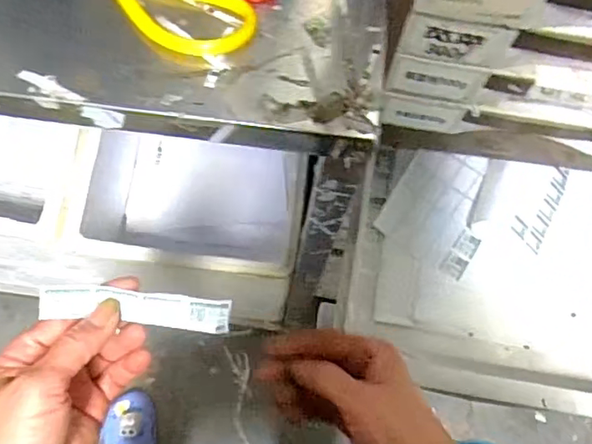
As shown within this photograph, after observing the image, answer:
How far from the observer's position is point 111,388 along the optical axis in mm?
357

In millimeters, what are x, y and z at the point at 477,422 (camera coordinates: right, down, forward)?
(410, 455, 1288)

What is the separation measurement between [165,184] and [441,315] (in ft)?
1.875

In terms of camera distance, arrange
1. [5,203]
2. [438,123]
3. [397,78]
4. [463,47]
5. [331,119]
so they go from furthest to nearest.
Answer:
[5,203]
[438,123]
[397,78]
[463,47]
[331,119]

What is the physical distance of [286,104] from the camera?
35.1 cm

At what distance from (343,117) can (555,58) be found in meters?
0.183

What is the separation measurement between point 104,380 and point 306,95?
0.220m

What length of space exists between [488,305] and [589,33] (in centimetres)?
27.9

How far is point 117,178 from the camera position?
967 mm

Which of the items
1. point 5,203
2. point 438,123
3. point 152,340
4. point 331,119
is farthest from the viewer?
point 152,340

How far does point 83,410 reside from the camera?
339mm

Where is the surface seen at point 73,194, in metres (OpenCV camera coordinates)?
(-0.303, -0.038, 0.766)

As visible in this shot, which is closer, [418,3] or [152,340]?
[418,3]

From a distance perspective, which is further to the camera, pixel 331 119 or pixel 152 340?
pixel 152 340

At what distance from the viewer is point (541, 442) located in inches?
50.54

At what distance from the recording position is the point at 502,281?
572mm

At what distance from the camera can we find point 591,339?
575 mm

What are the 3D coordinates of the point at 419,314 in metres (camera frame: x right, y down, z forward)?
(0.122, 0.091, 0.561)

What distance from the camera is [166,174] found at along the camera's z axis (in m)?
0.976

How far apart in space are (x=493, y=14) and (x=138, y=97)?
232 millimetres

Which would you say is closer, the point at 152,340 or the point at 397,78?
the point at 397,78

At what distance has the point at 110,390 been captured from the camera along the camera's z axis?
356 mm

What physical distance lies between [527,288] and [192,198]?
1.949 feet
